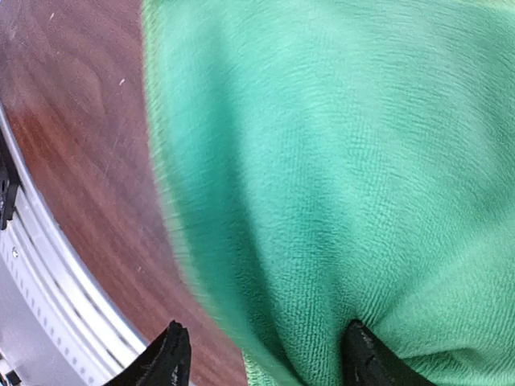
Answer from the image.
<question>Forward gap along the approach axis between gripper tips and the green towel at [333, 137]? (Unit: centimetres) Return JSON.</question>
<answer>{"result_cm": 1.9}</answer>
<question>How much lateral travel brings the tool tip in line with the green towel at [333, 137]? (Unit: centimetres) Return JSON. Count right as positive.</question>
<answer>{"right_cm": 2.1}</answer>
